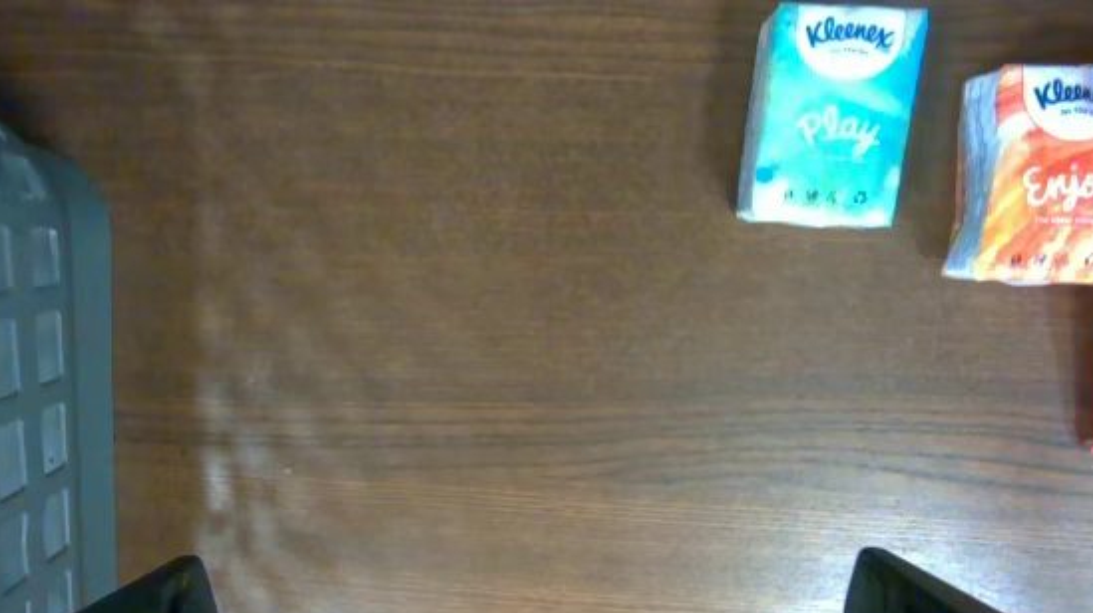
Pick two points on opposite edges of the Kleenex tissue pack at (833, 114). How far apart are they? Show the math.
Real size ≈ 5.5 cm
Opposite edges: (752, 103), (909, 126)
Size in the image = √((909 − 752)² + (126 − 103)²) = 159 px
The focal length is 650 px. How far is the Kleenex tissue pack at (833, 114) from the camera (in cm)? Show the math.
Distance = focal length × real size ÷ size in the image = 650 × 5.5 ÷ 159 = 22.5 cm
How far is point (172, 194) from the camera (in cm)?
28.3
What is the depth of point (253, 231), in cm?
28.3
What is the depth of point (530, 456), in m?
0.291
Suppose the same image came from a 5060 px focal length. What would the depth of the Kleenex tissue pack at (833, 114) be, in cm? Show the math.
Distance = focal length × real size ÷ size in the image = 5060 × 5.5 ÷ 159 = 175.0 cm
